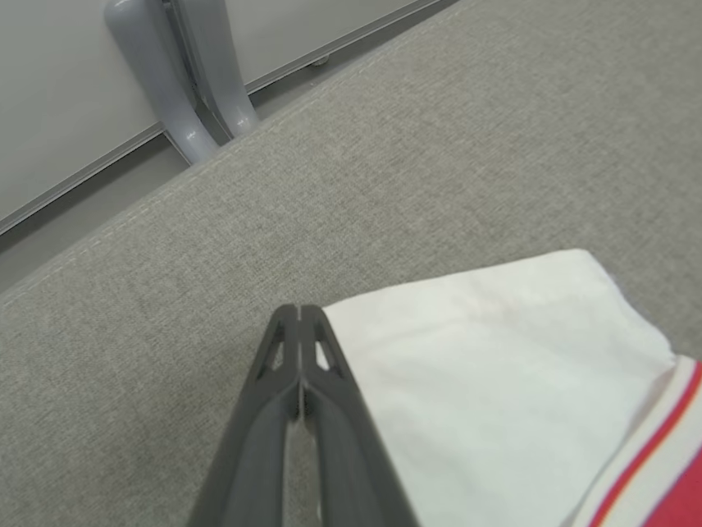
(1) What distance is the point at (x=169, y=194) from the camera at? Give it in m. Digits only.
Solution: 0.160
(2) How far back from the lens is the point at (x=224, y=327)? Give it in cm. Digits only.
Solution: 13.8
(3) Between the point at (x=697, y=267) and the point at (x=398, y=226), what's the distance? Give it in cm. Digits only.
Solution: 12.1
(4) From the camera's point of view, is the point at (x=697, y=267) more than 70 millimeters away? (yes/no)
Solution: Yes.
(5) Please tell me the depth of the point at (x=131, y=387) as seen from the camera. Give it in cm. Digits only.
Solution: 12.9
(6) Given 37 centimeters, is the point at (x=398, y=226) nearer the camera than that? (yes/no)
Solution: Yes.
